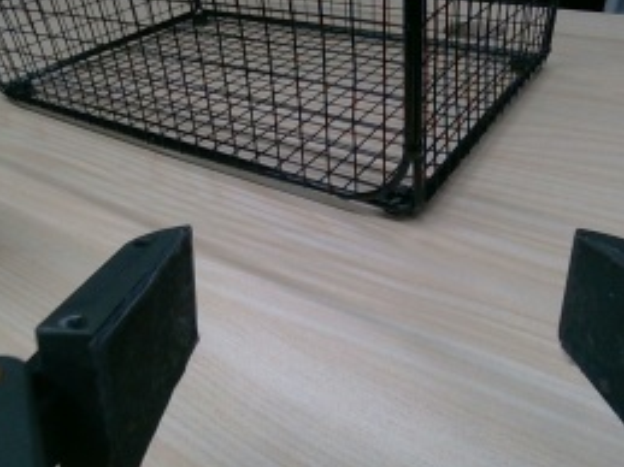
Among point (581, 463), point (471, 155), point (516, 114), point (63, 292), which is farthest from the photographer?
point (516, 114)

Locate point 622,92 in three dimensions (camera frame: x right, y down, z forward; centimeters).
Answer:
(18.9, -8.6, 30.8)

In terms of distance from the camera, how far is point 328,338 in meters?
0.179

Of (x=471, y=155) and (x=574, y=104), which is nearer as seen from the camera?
(x=471, y=155)

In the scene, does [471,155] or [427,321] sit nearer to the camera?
[427,321]

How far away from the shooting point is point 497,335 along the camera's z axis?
0.571 feet

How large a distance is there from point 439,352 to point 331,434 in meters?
0.045

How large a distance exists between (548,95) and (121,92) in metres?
0.278

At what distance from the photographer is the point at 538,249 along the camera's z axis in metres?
0.206

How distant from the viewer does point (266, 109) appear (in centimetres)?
31.8

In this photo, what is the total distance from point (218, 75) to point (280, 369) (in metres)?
0.258

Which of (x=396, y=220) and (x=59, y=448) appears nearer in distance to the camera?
(x=59, y=448)

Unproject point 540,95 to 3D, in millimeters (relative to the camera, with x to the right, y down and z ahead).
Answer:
(140, -85, 313)

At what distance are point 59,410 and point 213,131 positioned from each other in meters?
0.246

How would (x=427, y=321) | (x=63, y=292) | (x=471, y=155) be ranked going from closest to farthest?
(x=427, y=321)
(x=63, y=292)
(x=471, y=155)

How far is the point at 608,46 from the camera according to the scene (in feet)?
1.199

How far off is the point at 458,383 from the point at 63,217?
19.1 cm

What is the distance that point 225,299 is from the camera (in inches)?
7.78

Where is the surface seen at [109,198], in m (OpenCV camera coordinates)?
(-0.098, -0.017, 0.258)

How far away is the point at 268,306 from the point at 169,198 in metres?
0.091

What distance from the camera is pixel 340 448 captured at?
148 millimetres

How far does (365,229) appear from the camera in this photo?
224 mm

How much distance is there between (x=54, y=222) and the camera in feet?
0.805
